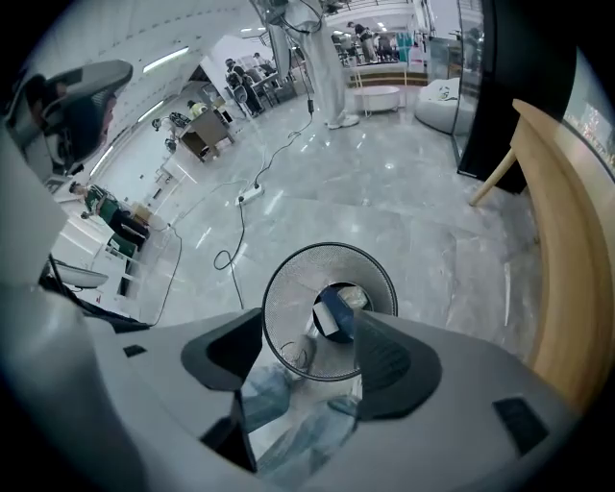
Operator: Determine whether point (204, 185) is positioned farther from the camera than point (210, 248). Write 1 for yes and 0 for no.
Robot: 1
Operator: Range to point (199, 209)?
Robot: Close to 1245 mm.
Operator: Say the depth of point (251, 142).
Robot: Point (251, 142) sits about 1682 mm away.
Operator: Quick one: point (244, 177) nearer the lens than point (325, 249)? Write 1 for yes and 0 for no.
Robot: 0
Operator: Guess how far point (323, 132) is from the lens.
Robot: Close to 1088 mm.
